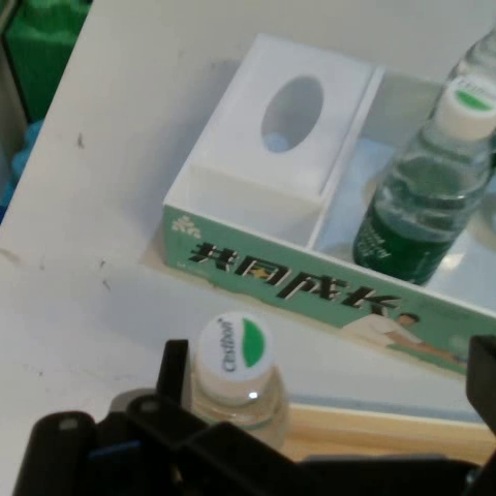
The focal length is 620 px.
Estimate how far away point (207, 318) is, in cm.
46.9
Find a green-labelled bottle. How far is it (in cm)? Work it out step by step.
Pixel: (428, 196)
Opposite edges: (395, 156), (479, 200)
Size in the image = sqrt((479 - 395)**2 + (200 - 156)**2) = 95 px
Physical size ~ 5.4 cm
Distance = focal length * physical size / size in the image = 620 * 5.4 / 95 = 35.2 cm
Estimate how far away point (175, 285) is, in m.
0.484
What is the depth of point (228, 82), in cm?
61.1
